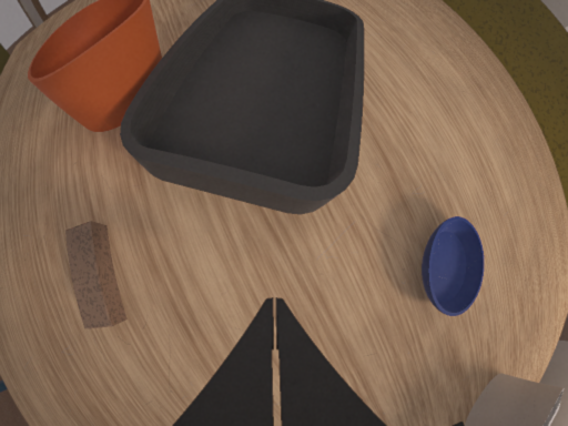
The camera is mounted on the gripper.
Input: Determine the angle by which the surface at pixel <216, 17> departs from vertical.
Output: approximately 1°
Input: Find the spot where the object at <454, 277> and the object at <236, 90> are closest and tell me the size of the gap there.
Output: approximately 7.3 cm
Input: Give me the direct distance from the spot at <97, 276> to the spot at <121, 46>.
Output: approximately 12.8 cm
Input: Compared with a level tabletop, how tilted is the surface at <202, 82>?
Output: approximately 0°
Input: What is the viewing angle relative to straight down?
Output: approximately 14°
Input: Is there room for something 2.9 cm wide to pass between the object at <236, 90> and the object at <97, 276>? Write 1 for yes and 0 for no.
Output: 1
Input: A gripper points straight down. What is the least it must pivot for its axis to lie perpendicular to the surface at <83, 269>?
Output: approximately 0°
